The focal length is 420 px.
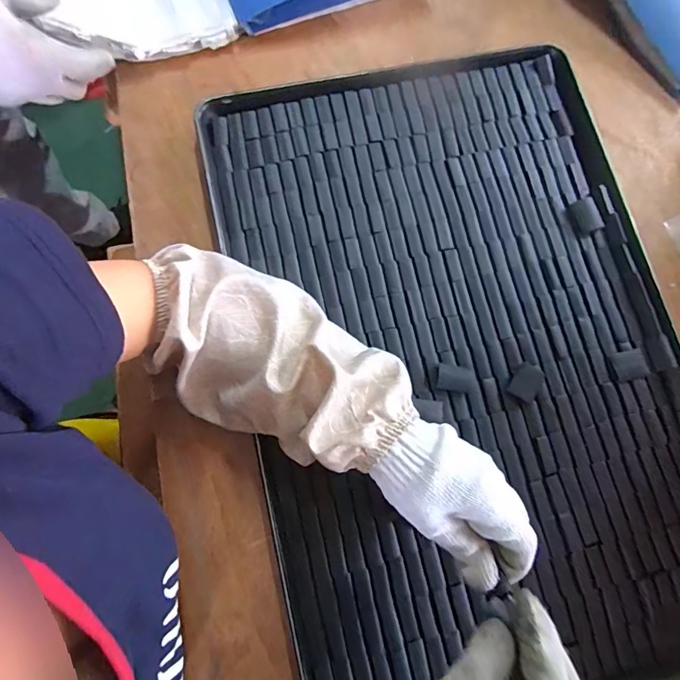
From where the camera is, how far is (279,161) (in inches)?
16.20

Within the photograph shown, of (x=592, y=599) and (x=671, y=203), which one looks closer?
(x=592, y=599)

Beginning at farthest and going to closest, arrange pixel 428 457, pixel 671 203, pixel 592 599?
pixel 671 203
pixel 592 599
pixel 428 457

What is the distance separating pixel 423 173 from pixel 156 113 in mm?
285

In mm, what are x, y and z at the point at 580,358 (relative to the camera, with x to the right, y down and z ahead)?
(223, 17, 385)

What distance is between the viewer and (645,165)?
451 mm

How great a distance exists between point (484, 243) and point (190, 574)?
1.297ft

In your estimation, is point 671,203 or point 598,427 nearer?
point 598,427

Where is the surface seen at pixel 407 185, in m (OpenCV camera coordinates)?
(0.066, -0.153, 0.411)

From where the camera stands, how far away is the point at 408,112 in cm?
42.7

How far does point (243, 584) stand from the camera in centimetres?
34.9

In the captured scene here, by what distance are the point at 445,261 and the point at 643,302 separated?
19.2cm

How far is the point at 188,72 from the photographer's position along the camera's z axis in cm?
44.7

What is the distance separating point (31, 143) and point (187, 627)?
89.0 centimetres

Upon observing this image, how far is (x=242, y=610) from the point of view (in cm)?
34.6

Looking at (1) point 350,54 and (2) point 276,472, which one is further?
(1) point 350,54

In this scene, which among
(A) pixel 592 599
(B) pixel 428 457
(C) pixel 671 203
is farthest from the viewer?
(C) pixel 671 203

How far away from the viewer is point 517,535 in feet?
0.869

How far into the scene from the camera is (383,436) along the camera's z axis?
10.93 inches

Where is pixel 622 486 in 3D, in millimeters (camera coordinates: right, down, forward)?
(248, 128, 365)

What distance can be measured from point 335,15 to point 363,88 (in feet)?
0.391

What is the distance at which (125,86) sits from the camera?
17.41 inches

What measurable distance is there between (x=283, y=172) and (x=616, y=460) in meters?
0.408
